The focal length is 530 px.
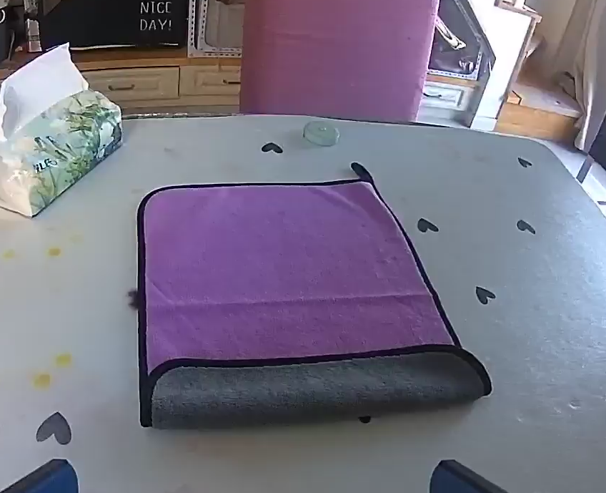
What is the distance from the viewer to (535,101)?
8.665 ft

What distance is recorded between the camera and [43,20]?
6.159ft

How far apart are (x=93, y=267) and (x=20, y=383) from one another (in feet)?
0.473

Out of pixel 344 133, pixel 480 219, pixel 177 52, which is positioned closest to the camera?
pixel 480 219

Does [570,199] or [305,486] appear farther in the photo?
[570,199]

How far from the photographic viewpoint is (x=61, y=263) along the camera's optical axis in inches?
19.10

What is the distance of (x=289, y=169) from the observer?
2.191 feet

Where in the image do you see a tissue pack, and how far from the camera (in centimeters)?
(52, 141), 52.7 centimeters

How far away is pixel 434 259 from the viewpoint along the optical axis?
58.6 cm

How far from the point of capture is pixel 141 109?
2.179 meters

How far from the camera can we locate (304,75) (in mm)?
1970

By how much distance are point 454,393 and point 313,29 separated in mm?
1725

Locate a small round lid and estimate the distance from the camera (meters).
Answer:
[321,134], 0.732 meters

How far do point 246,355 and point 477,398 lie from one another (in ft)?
0.681

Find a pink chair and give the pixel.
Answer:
(338, 37)

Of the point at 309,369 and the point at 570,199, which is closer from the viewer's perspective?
the point at 309,369

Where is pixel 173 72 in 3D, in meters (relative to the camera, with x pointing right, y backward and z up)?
(-0.521, -2.112, 0.743)

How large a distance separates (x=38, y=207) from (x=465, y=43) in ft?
7.497

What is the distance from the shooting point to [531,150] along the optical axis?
0.865 m

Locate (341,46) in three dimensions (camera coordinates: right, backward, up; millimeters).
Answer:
(159, -1951, 771)

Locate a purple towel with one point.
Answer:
(284, 277)
